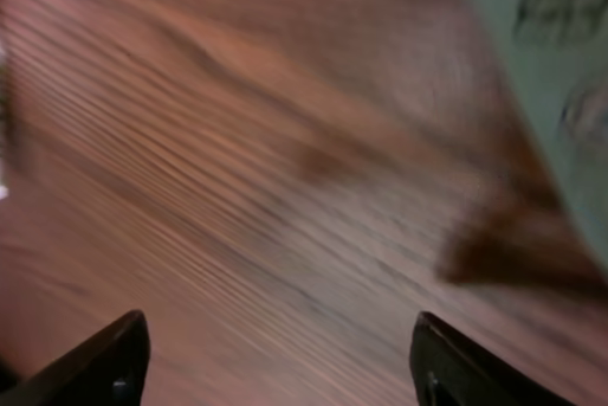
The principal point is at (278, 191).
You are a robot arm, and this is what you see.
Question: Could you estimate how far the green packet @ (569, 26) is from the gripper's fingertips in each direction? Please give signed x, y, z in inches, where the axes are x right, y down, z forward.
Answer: (2.2, -2.6, -0.9)

